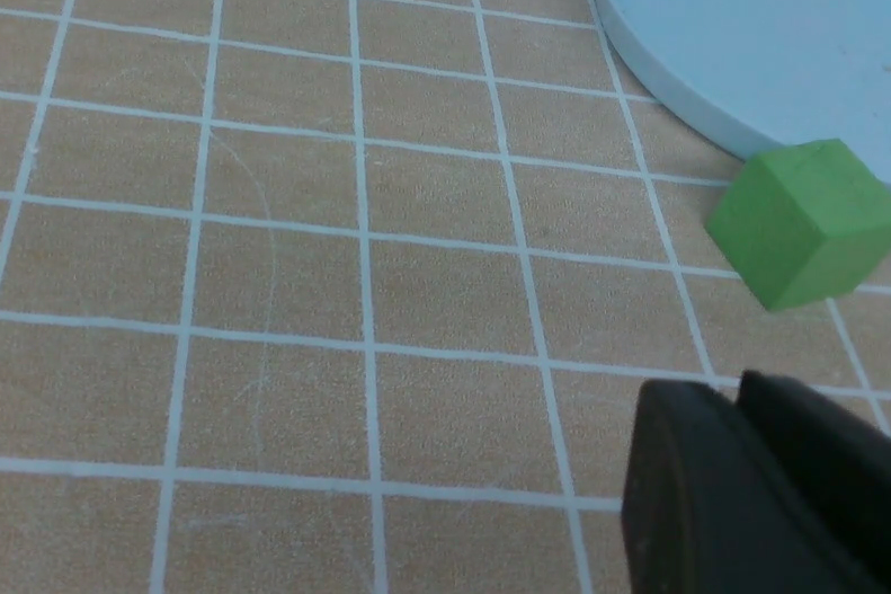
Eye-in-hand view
> Planning a pinch grasp on the green cube: how wide is it?
~4.6 cm
> Guess how far the green cube is from the lens.
~27.9 cm
